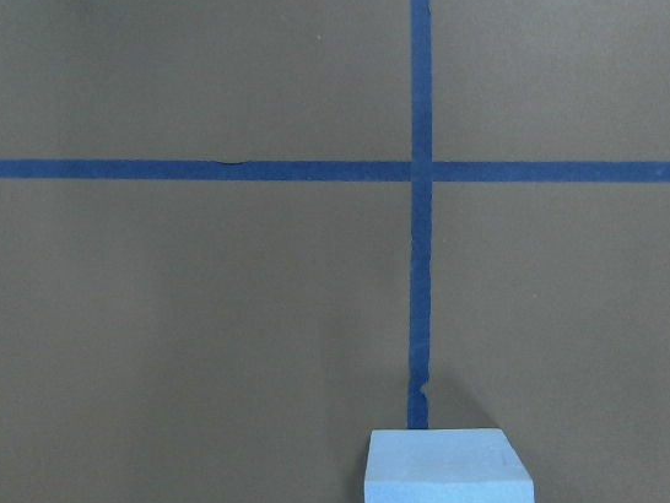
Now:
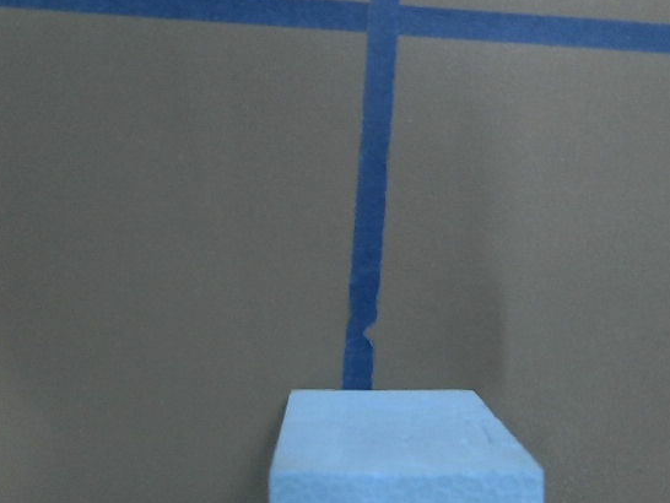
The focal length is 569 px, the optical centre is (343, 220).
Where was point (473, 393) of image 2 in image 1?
[499, 430]
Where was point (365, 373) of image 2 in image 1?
[422, 418]
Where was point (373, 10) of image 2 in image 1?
[414, 166]
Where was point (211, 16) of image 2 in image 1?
[306, 177]
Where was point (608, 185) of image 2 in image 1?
[590, 279]
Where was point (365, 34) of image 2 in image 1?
[409, 183]
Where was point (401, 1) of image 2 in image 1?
[433, 159]
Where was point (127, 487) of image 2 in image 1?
[263, 500]
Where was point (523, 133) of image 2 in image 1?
[525, 244]
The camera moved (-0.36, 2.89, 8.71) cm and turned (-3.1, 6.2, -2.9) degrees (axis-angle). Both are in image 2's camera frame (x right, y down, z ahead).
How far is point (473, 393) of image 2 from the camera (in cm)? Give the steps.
Match in image 1: (499, 430)
Lens distortion: small
Without the rotation = (499, 430) rotated by (3.1, -6.2, 2.9) degrees = (423, 397)
Disparity in x = 423 - 473 = -50 px
Pixels from centre = 423 - 343 = 80 px
Depth = (focal length × move right - pixels from centre × move ahead) / disparity = (569 × (-0.36) - 80 × 8.71) / (-50) = (-204.84 - 696.8) / (-50) = -901.64 / (-50) = 18.0 cm
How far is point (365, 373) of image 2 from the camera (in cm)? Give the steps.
Match in image 1: (422, 418)
Lens distortion: small
Without the rotation = (422, 418) rotated by (3.1, -6.2, 2.9) degrees = (350, 385)
Disparity in x = 350 - 365 = -15 px
Pixels from centre = 350 - 343 = 7 px
Depth = (focal length × move right - pixels from centre × move ahead) / disparity = (569 × (-0.36) - 7 × 8.71) / (-15) = (-204.84 - 60.97) / (-15) = -265.81 / (-15) = 17.7 cm
